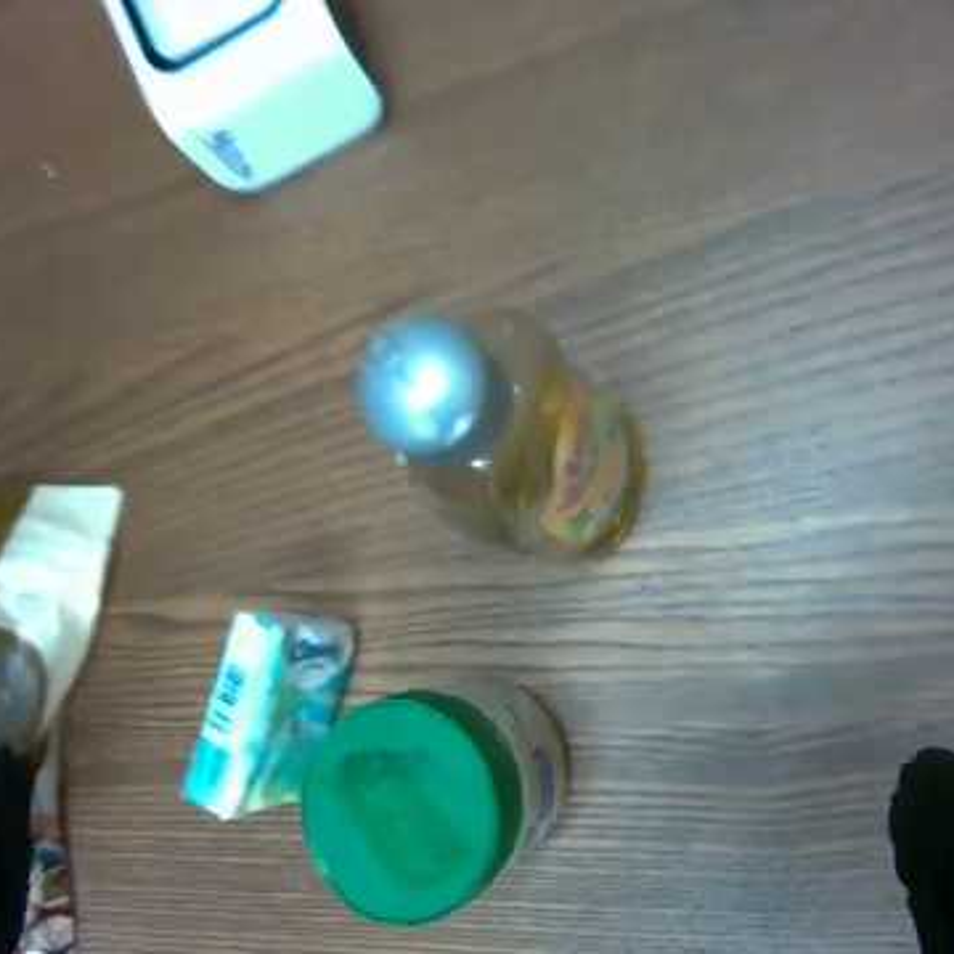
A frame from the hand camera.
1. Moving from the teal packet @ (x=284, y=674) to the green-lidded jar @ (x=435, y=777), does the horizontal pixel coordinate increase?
yes
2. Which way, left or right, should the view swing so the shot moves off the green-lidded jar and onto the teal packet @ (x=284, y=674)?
left
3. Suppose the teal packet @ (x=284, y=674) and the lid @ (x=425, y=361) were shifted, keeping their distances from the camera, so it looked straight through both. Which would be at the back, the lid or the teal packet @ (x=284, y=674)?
the teal packet
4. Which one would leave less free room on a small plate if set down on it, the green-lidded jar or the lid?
the green-lidded jar
